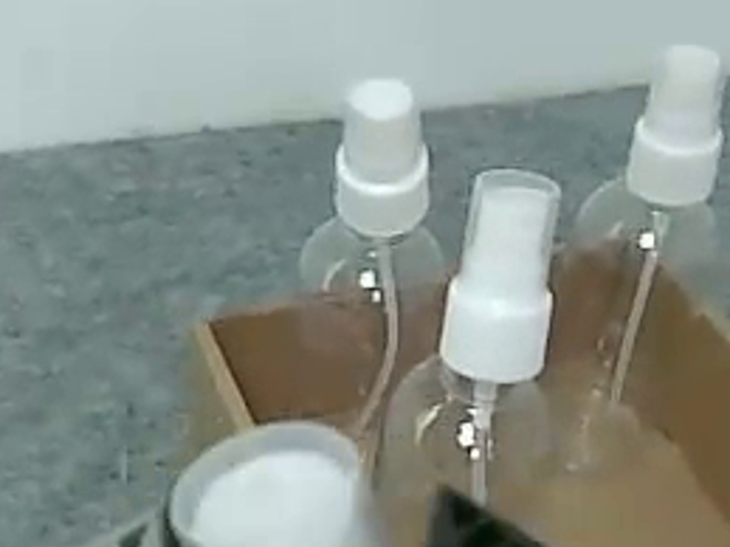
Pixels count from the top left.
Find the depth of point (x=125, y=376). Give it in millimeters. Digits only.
368

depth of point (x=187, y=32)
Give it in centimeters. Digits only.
46.8

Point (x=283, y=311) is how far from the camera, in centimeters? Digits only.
34.0

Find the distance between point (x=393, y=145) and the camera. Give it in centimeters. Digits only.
27.9

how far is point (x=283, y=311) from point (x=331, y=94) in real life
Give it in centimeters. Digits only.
18.2

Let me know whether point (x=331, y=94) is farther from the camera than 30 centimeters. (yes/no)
yes

